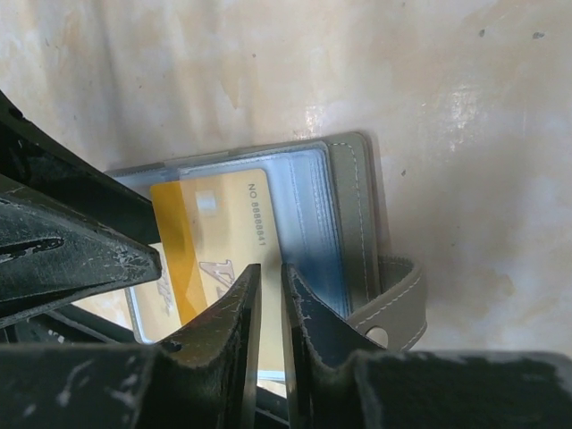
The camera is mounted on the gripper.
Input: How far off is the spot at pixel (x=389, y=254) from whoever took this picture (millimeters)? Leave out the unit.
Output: 131
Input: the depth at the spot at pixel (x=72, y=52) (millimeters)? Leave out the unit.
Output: 209
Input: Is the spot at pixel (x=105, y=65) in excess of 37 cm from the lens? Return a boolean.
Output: false
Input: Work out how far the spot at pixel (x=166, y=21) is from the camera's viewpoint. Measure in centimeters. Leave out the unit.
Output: 16.4
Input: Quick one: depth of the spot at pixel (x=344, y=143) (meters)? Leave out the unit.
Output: 0.129
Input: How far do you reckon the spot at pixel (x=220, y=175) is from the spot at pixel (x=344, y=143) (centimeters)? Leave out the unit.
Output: 5.1
